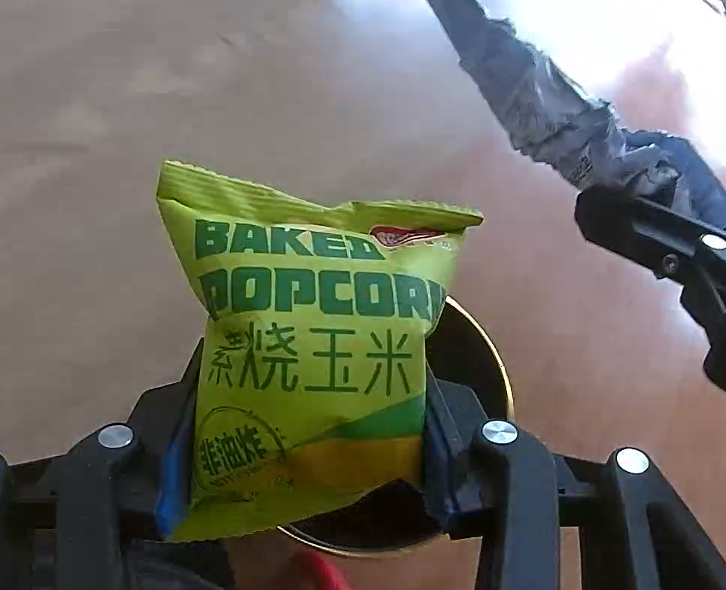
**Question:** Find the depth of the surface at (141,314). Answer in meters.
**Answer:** about 0.169 m

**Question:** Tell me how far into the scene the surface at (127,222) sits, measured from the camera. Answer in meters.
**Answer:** about 0.183 m

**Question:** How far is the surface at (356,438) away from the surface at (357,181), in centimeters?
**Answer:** about 15.4 cm

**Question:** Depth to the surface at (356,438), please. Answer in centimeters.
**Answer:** about 8.5 cm

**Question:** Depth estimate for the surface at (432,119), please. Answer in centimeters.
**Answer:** about 24.4 cm

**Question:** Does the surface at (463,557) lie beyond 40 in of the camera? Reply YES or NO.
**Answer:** NO

